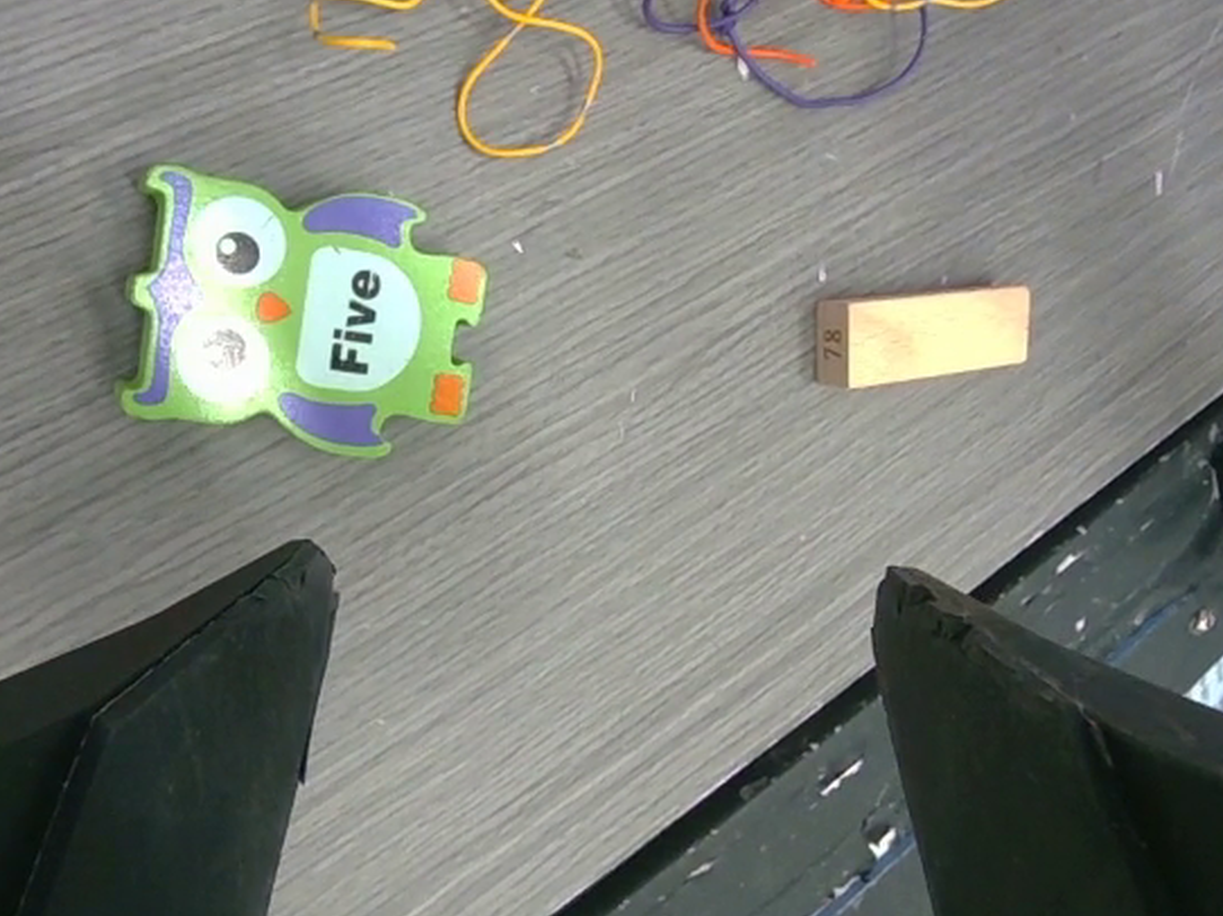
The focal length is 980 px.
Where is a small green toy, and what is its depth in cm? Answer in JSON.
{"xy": [305, 310], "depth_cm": 19.7}
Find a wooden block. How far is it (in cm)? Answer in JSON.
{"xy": [910, 337], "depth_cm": 28.5}
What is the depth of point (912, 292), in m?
0.301
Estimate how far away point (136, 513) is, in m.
0.205
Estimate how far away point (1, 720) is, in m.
0.080
